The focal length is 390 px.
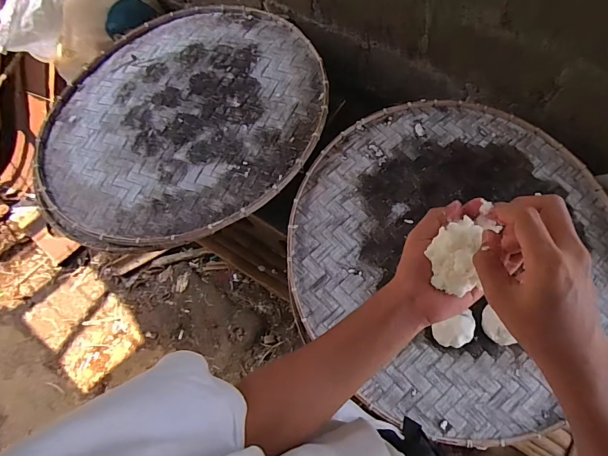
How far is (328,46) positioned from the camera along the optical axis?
1077 mm

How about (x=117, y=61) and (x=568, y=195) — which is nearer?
(x=568, y=195)

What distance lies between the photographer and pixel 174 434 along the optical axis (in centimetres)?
26.4

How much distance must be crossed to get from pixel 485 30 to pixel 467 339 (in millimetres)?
646

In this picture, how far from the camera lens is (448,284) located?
15.25 inches

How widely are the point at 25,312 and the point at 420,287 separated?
4.829ft

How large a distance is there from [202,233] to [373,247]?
0.35 metres

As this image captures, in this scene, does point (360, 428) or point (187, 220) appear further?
point (187, 220)

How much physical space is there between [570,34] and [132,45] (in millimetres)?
1061

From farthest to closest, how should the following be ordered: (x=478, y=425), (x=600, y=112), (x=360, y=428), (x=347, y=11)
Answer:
(x=347, y=11)
(x=600, y=112)
(x=478, y=425)
(x=360, y=428)

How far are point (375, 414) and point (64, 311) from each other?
119.1cm

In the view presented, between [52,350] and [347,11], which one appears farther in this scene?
[52,350]

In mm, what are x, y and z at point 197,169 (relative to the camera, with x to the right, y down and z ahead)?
(-228, -129, 865)

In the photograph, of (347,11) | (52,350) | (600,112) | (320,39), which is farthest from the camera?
(52,350)

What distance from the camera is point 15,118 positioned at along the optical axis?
1507 millimetres

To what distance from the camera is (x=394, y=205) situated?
0.82 meters

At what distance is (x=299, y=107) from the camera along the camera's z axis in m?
0.90

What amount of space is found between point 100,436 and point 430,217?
33.6cm

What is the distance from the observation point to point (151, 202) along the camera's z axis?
0.84 meters

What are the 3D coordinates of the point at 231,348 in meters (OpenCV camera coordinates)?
(-0.241, 0.410, 1.349)

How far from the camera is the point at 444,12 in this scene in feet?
2.69

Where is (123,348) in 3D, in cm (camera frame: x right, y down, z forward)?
(-59.2, 39.8, 134.9)

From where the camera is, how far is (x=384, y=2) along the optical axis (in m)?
0.87
